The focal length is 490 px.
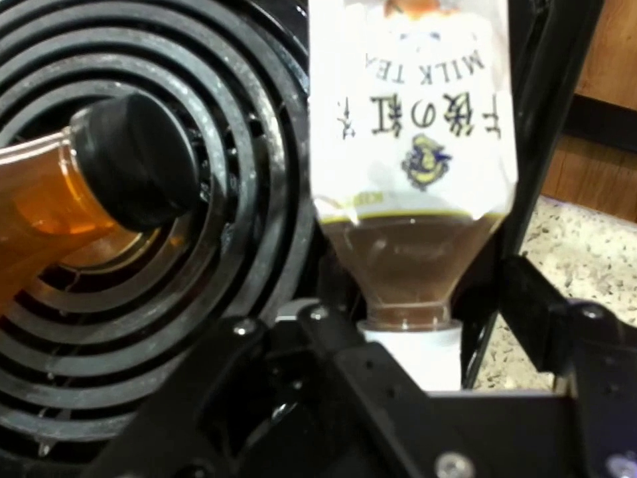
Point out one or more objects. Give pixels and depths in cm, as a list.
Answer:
- bottle [412, 139]: 13.0 cm
- coil burner [239, 165]: 19.0 cm

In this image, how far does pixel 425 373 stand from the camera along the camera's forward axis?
13.8 cm

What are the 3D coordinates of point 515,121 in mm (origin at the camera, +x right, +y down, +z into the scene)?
(73, -44, 178)

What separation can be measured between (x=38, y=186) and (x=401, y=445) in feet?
0.408

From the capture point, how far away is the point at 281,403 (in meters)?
0.119

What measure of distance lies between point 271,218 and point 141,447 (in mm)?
110

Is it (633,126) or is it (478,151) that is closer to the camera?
(478,151)

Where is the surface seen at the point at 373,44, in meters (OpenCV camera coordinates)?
(0.015, -0.053, 0.132)

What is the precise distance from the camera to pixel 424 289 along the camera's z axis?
0.465 feet

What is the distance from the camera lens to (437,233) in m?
0.133

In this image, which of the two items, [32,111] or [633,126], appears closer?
[32,111]

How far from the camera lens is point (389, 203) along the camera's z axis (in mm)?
132

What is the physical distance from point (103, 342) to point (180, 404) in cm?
11.3

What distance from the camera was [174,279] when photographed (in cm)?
18.6

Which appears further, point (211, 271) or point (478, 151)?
point (211, 271)

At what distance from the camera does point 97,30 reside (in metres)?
0.209

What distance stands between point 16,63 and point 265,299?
0.493 ft

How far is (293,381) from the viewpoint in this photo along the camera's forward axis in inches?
4.63
